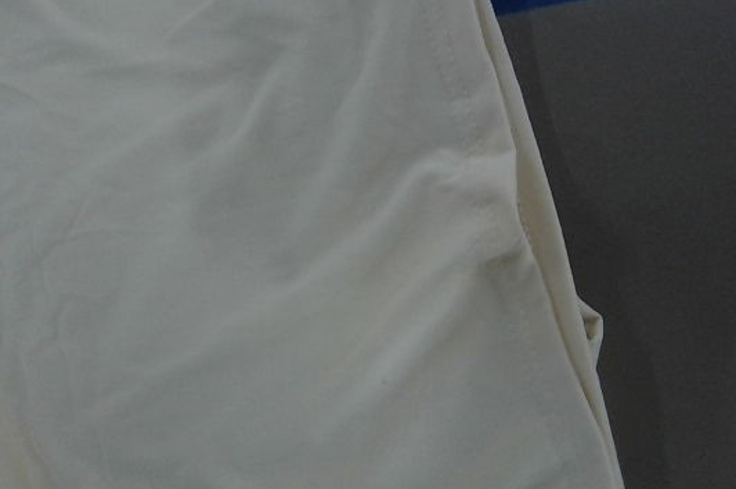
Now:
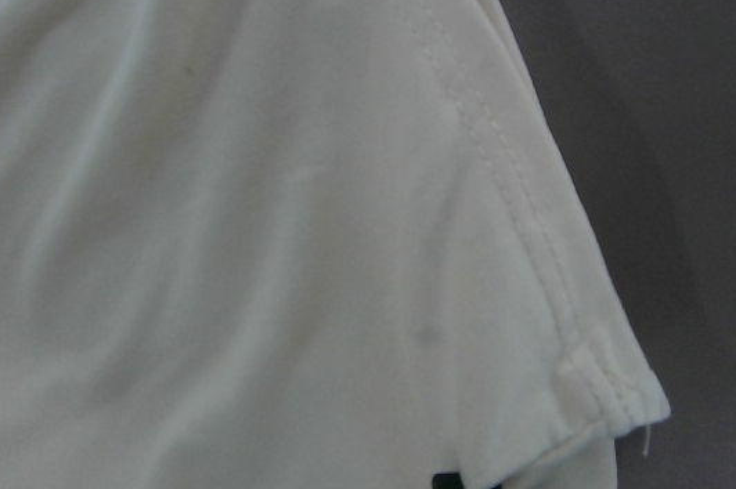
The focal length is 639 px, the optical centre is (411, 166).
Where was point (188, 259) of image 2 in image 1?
out of view
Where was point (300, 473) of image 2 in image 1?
out of view
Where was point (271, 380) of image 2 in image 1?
out of view
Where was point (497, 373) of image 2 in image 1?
out of view
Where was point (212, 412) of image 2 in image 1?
out of view
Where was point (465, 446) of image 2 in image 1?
out of view
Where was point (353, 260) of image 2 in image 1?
out of view
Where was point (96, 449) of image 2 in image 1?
out of view
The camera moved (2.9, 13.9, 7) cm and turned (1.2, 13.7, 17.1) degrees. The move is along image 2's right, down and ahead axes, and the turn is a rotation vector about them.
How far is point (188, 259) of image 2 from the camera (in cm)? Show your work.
In image 1: out of view, so can't triangulate
Depth ≈ 17.4 cm
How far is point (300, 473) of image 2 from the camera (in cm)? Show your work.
In image 1: out of view, so can't triangulate
Depth ≈ 17.0 cm
